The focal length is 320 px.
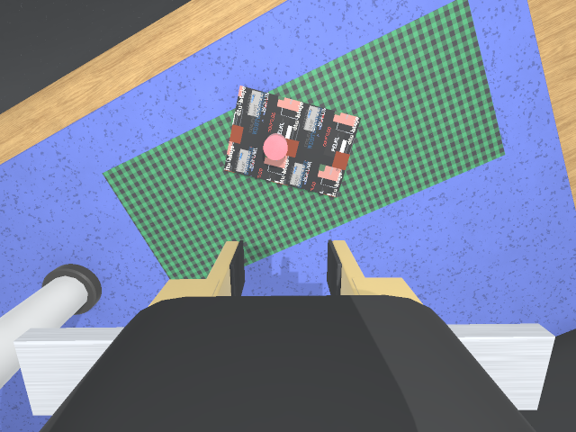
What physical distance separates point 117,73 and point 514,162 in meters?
1.217

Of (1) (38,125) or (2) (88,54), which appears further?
(1) (38,125)

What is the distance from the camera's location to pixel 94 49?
3.413 feet

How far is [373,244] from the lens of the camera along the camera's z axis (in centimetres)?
54.2

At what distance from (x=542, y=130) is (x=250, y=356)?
61.7 cm

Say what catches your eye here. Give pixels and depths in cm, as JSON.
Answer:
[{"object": "cylinder", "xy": [275, 147], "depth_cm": 41.5}, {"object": "book", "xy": [304, 134], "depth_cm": 47.0}]

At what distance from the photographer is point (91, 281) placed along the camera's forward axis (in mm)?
534

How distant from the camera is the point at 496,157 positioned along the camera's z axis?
50.2cm

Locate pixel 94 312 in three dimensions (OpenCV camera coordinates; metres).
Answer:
(-0.351, 0.175, 0.571)

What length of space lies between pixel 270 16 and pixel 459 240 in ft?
1.523

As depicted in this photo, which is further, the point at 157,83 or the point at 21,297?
the point at 21,297

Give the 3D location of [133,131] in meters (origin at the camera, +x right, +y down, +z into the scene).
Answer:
(-0.235, -0.128, 0.479)

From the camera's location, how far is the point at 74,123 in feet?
1.555

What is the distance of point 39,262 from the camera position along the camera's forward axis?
21.24 inches

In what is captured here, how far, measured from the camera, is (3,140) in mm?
1175

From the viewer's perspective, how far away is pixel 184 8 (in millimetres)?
1060

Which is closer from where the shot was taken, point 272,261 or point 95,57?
point 272,261

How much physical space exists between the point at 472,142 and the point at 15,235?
75.8cm
